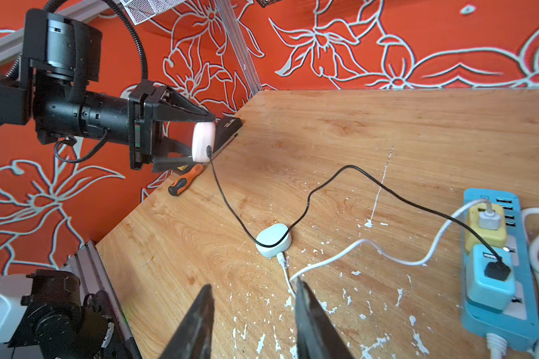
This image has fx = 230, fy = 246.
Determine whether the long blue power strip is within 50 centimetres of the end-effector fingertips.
yep
